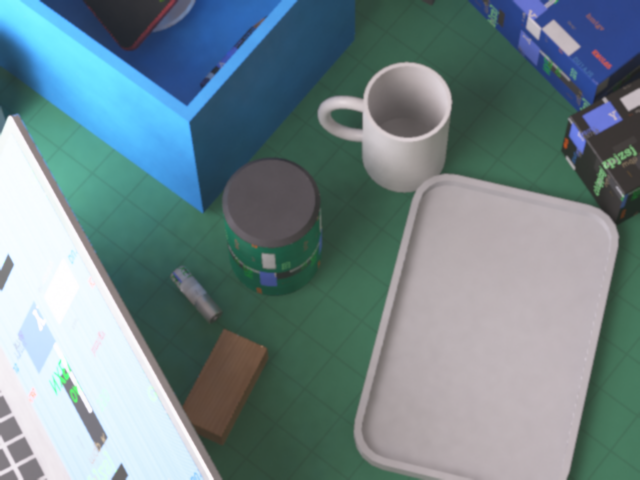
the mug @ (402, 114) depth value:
1.66 metres
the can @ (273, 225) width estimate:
0.07 metres
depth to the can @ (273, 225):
1.51 metres
